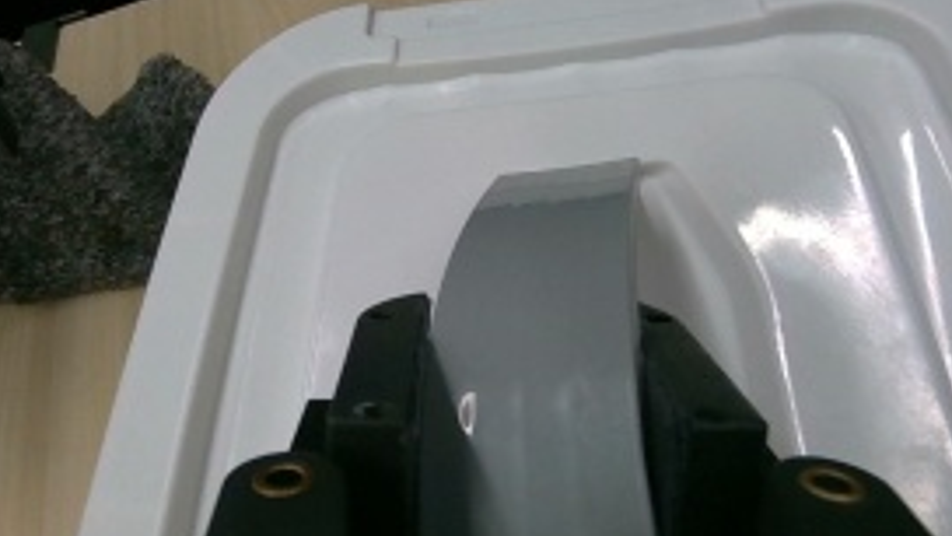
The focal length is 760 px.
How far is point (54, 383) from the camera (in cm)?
30.9
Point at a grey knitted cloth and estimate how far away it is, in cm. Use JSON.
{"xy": [47, 208], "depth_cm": 30.1}
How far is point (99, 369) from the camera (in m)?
0.308
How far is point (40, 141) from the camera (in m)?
0.295
